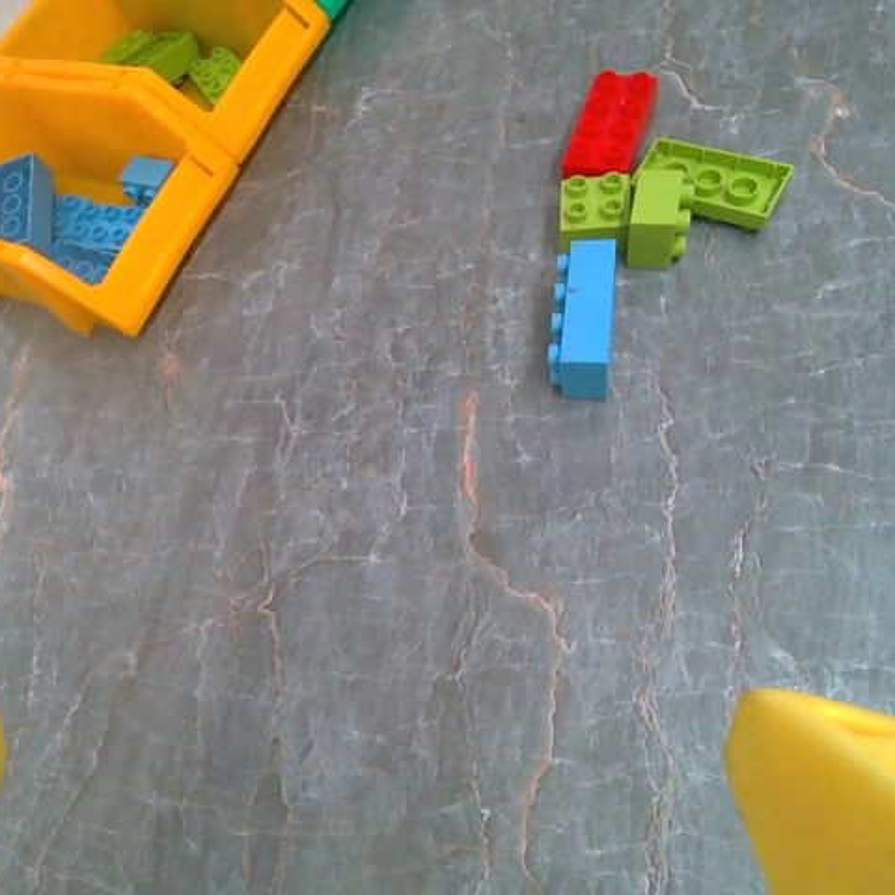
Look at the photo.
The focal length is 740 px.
Prompt: To centre the orange-yellow bin at pixel (86, 125), which direction would be productive to pan, right or left?
Response: Left

Prompt: Which side of the image centre is crowded by the red lego at pixel (608, 135), left or right?
Response: Right

Prompt: If this photo were turned upside down, would the red lego at pixel (608, 135) show up to the right or left of the blue lego at pixel (19, 181)?
Response: Left

Prompt: Which way should the blue lego at pixel (19, 181) be pushed to move it toward the nearest side edge of the photo, right or left?
Response: Left

Prompt: To find the orange-yellow bin at pixel (86, 125) in a copy of this photo flipped top-to-bottom, should you look on the left or right?
Response: Left

